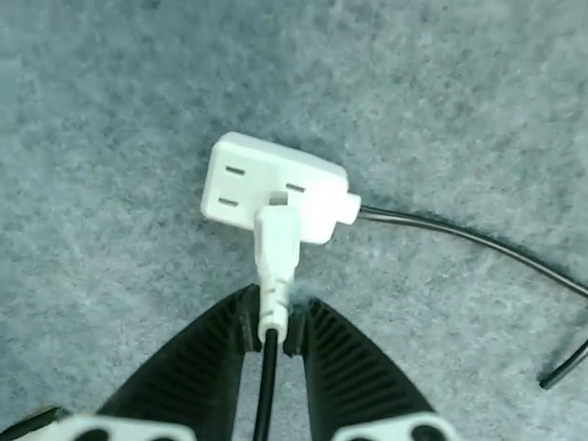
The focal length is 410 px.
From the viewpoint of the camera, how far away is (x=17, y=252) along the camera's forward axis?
0.175 metres

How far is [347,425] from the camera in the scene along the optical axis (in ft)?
0.265

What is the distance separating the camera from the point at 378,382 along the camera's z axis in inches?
3.57

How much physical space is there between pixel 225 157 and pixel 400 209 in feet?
0.230

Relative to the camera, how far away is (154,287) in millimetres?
180

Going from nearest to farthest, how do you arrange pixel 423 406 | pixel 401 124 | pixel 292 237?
pixel 423 406 < pixel 292 237 < pixel 401 124

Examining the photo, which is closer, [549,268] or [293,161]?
[293,161]

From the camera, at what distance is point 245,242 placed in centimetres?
17.1

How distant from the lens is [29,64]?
149 mm

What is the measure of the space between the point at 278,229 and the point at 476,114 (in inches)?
3.29

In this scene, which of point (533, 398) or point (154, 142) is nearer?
point (154, 142)

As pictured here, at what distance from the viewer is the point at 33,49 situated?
14.8 cm

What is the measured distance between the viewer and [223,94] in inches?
5.93

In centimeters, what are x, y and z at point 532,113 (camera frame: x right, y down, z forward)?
(8.2, -3.9, 14.9)

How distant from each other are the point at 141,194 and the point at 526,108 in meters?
0.148

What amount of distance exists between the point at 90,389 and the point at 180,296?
7.1 cm

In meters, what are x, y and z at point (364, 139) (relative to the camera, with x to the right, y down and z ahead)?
(0.022, -0.031, 0.154)
